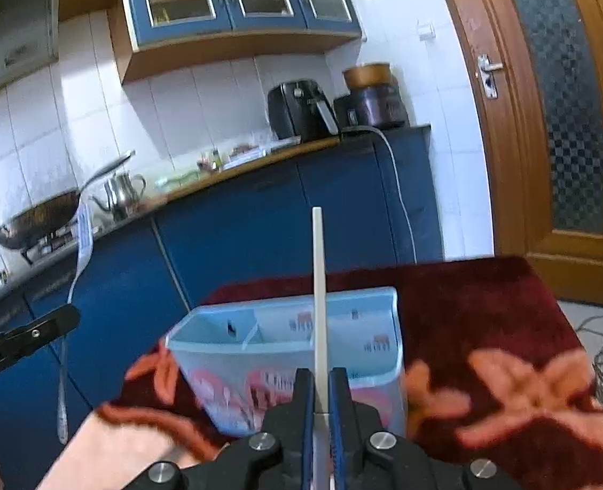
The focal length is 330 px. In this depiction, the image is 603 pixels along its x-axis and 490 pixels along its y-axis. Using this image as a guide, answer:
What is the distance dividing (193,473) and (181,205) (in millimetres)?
794

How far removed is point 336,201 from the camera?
1103 millimetres

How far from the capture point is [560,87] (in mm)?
808

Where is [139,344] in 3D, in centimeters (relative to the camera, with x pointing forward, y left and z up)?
(74.0, 42.1, -24.0)

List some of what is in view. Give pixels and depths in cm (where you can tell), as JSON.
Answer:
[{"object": "dark red flowered tablecloth", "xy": [476, 329], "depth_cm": 30.8}, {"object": "light blue divided utensil box", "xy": [295, 350], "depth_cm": 20.0}, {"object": "thin white chopstick", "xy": [320, 297]}]

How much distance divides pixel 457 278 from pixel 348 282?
0.548 feet

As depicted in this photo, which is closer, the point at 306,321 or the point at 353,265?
the point at 306,321

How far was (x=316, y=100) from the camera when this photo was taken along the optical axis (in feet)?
3.977

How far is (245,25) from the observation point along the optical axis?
1032 millimetres

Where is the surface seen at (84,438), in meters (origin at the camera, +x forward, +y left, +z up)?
(0.291, 0.280, -0.228)

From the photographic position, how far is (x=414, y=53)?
1.263 meters

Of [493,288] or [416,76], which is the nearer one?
[493,288]

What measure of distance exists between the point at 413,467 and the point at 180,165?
4.452 feet

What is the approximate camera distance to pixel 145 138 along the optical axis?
3.790 feet

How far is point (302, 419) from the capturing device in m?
0.082

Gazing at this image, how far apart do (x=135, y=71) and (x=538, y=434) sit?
1404 mm

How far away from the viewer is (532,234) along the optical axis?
110.4cm

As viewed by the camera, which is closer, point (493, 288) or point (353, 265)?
point (493, 288)
